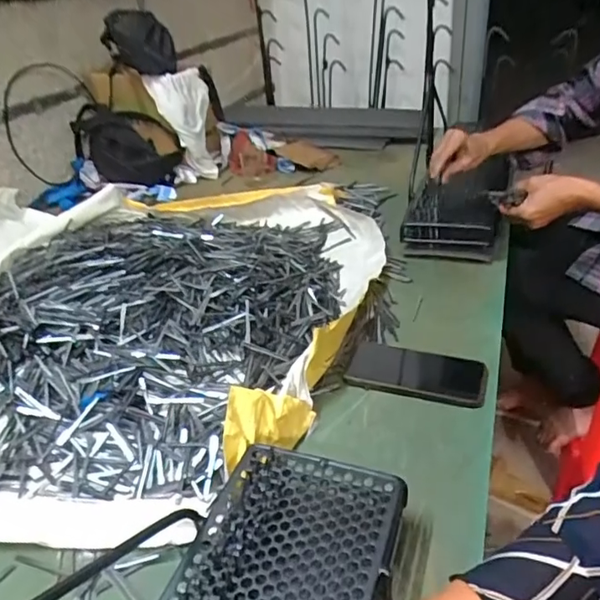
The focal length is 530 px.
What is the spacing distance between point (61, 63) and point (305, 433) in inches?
49.71

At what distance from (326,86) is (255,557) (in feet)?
7.880

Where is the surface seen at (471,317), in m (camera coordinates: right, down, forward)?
(0.242, 0.024, 0.750)

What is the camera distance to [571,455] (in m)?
1.120

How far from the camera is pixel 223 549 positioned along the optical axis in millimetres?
411

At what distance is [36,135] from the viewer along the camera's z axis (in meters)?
1.272

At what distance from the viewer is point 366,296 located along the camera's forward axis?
2.620ft

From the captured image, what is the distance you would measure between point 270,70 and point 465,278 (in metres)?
1.799

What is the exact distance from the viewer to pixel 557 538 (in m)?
0.303

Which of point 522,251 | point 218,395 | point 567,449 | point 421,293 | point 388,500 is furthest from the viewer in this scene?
point 567,449

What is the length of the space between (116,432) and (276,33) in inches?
83.52

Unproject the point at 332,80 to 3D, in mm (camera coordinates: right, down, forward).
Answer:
(148, -1004, 2437)

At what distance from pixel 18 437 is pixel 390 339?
0.479 metres

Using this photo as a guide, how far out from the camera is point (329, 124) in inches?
59.78

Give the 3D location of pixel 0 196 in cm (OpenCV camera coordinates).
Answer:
(-69.0, -23.8, 122.5)

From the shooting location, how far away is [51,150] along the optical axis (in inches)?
52.40

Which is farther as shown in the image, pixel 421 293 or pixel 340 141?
pixel 340 141

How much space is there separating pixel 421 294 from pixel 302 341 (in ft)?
0.719

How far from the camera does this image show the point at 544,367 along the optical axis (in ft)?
4.225

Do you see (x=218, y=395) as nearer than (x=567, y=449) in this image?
Yes

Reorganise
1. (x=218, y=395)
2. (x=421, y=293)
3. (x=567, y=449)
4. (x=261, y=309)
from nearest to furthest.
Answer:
(x=218, y=395), (x=261, y=309), (x=421, y=293), (x=567, y=449)

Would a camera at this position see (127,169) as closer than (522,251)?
No

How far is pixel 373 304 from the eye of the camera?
0.798 m
